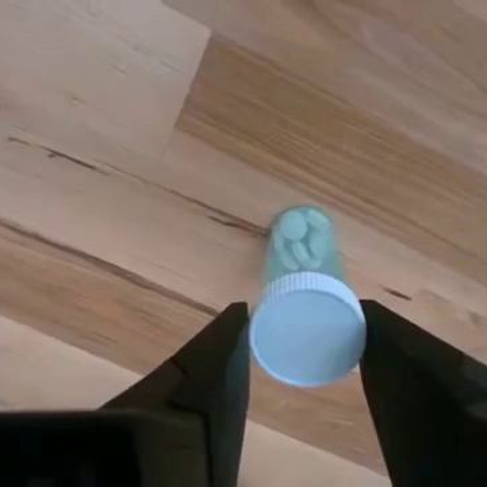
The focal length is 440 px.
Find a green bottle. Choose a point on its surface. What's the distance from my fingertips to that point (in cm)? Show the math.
Where the fingertips would meet: at (309, 317), depth ≈ 10.9 cm
Green bottle: at (303, 310), depth ≈ 9.4 cm
Forward = object depth - fingertip depth = 9.4 - 10.9 = -1.5 cm
Right of the fingertips ≈ -0.3 cm
Down from the fingertips ≈ -0.4 cm
Total distance = √(forward² + right² + down²) = √((-1.5)² + (-0.3)² + (-0.4)²) = 1.6 cm
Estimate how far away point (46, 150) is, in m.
0.146
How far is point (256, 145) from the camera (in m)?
0.142
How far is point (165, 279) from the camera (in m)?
0.164
